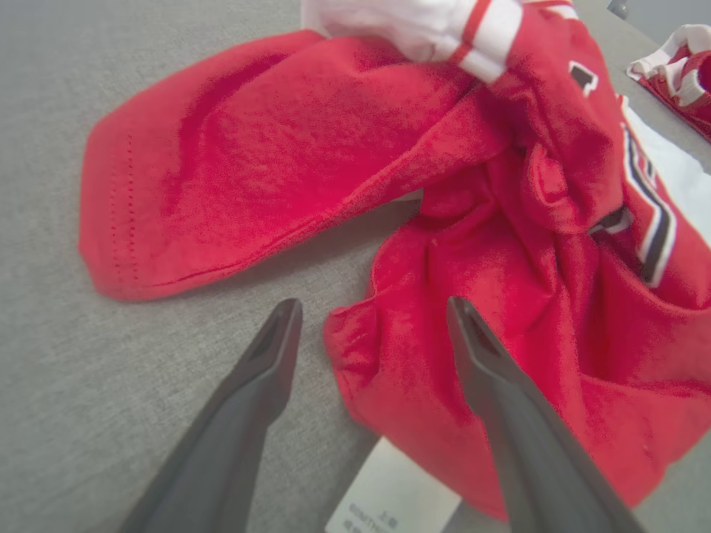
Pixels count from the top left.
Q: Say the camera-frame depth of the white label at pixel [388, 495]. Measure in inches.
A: The white label at pixel [388, 495] sits about 4.5in away.
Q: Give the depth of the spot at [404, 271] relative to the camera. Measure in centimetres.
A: 14.7cm.
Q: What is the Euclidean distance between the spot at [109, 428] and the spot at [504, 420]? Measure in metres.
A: About 0.108m.
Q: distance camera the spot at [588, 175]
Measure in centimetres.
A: Maybe 11.0cm.
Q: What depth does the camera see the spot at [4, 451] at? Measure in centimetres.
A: 9.6cm.
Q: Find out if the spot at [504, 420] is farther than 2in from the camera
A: Yes.
